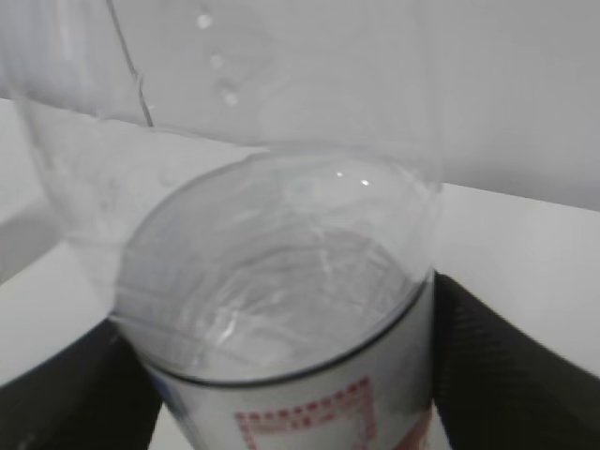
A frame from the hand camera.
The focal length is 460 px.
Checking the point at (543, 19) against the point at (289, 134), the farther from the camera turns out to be the point at (289, 134).
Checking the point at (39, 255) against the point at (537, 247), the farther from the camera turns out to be the point at (39, 255).
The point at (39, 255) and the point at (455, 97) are 0.296m apart.
